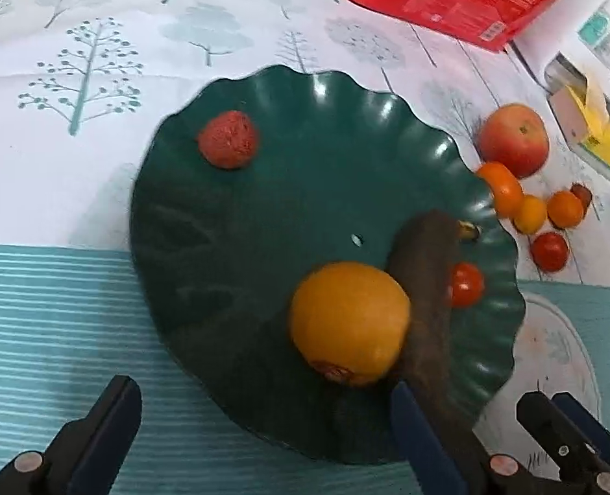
1. What depth would a depth sensor at the camera report for point x=103, y=128 (mm)? Tell me briefly.
Approximately 210 mm.
2. Please report the distance between the lens and point x=544, y=373. Report lengths in mm. Answer in a sentence.
That's 256 mm.
3. Ranking point x=366, y=431 and point x=91, y=82 by distance from the camera, which comes out farther? Answer in a sentence.
My answer is point x=91, y=82.
4. What distance separates point x=381, y=204 from the camera (mm)? Tell me briefly.
Looks like 252 mm.
5. Please report the distance between the lens and point x=13, y=489. Report lengths in mm. Answer in a sentence.
The camera is 51 mm from point x=13, y=489.
6. How far away does point x=182, y=57 sit from the point where this was shot (mm)? Tell me briefly.
Around 259 mm.
7. Taking depth into account, what's the distance between point x=182, y=57 and point x=91, y=82 (mm)? Tell me briefly.
Somewhere around 69 mm.
